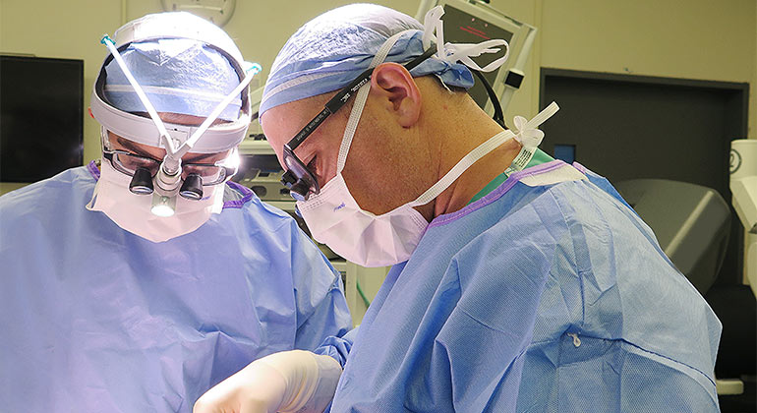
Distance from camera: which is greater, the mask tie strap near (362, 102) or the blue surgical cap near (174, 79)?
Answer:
The blue surgical cap, I'd say.
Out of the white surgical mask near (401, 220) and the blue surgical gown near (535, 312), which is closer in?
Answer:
The blue surgical gown, it seems.
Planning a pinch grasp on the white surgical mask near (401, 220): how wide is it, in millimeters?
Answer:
I'd say 153 mm.
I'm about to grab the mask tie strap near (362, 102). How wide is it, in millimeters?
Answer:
roughly 11 mm
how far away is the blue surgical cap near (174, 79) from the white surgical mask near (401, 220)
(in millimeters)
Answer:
They're about 360 mm apart.
